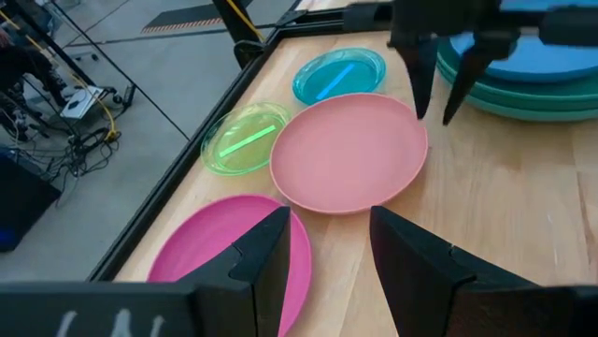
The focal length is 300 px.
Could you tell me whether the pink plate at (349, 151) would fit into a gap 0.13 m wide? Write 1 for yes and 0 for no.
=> 0
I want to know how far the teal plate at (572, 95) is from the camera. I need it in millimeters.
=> 298 mm.
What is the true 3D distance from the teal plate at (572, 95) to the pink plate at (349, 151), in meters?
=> 0.237 m.
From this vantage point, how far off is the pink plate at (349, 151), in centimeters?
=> 40.7 cm.
